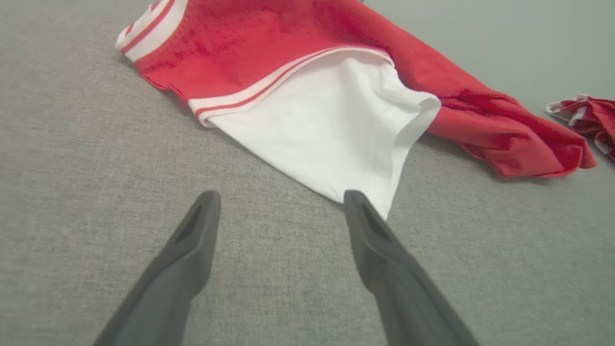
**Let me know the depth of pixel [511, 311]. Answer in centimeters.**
17.3 centimetres

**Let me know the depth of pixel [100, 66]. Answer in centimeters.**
19.8 centimetres

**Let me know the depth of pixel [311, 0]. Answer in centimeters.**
21.6 centimetres

